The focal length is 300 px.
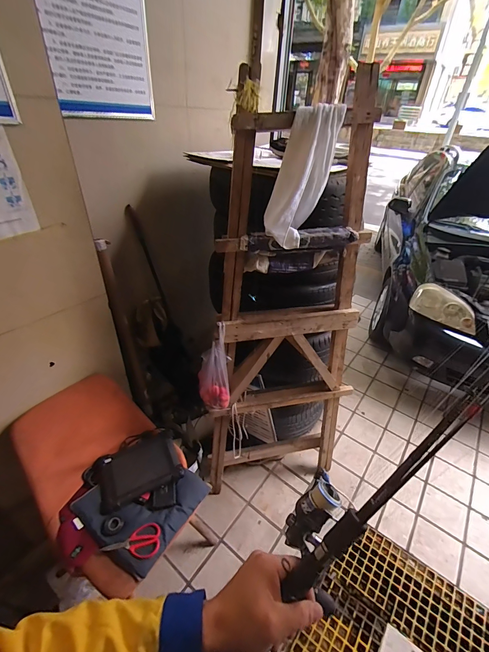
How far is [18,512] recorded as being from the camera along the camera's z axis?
4.241 ft

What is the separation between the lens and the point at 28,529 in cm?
136.9

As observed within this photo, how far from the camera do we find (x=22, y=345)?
1062 mm

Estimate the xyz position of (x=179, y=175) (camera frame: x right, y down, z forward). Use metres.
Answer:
(-0.294, -0.682, 1.380)

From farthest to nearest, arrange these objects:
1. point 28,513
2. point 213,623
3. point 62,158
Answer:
point 28,513 > point 62,158 > point 213,623

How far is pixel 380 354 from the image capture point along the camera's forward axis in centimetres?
267.6

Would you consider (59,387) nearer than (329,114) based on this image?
No

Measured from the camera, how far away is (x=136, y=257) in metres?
1.341

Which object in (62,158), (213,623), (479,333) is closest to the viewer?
(213,623)

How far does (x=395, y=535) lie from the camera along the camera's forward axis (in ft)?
4.894

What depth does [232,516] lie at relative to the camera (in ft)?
5.021

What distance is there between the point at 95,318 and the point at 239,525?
1201mm

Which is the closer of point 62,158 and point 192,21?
point 62,158

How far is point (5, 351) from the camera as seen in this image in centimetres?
103.3

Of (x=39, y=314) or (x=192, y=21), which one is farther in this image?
(x=192, y=21)

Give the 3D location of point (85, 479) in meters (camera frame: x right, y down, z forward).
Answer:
(-0.625, 0.604, 1.199)

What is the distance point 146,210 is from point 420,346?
6.384 ft

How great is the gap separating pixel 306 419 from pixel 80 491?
1.204 metres

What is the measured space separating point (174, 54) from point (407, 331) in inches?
82.32

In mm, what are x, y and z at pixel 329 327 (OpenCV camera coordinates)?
(350, 5, 1246)

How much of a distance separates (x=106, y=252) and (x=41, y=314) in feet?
1.086

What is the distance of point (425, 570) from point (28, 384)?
1.868m

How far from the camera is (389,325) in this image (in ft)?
7.884
